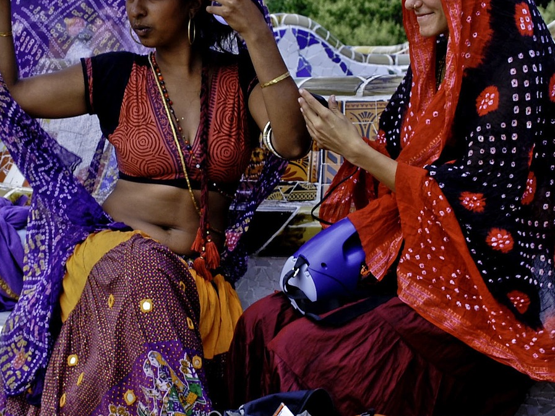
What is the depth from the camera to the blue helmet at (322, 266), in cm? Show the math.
Edges: (283, 293), (359, 238)
True span across the view ≈ 27.3 cm
Span in the image = √((359 − 283)² + (293 − 238)²) = 94 px
Focal length ≈ 970 px
Distance = focal length × true span / span in the image = 970 × 27.3 / 94 = 281.7 cm
